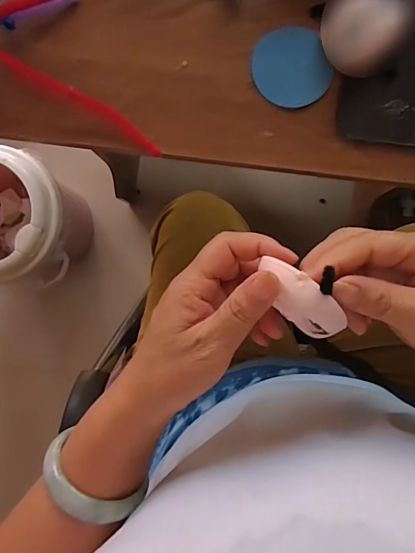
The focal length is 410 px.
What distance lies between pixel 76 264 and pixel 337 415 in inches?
33.77

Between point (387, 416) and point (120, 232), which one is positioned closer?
point (387, 416)

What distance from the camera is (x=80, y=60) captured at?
294 mm

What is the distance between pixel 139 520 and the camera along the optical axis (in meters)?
0.24

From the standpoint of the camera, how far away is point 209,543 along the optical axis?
21.8 centimetres

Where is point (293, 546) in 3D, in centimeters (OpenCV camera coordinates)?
(4.4, 13.5, 21.0)

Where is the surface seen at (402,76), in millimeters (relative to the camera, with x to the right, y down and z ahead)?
(139, -143, 275)

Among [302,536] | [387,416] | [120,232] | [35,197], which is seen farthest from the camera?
[120,232]

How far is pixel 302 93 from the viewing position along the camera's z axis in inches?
11.16

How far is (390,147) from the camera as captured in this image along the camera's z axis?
28.4 centimetres

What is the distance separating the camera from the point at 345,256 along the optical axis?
0.719ft

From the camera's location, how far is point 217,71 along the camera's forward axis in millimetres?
292

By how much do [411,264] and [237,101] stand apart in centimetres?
16.9

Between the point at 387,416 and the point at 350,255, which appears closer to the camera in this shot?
the point at 350,255

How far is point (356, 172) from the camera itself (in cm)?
28.5

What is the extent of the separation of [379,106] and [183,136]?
14.3 centimetres

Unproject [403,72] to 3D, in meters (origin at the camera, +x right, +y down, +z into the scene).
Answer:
(0.139, -0.145, 0.275)

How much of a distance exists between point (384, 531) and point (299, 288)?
0.13 meters

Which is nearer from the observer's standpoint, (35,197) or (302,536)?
(302,536)

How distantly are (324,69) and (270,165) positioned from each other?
0.08 meters

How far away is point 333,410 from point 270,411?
0.150 feet

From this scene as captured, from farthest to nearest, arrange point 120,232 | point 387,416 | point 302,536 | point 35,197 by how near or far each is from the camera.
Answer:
point 120,232
point 35,197
point 387,416
point 302,536

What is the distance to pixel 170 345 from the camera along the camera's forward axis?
0.23m
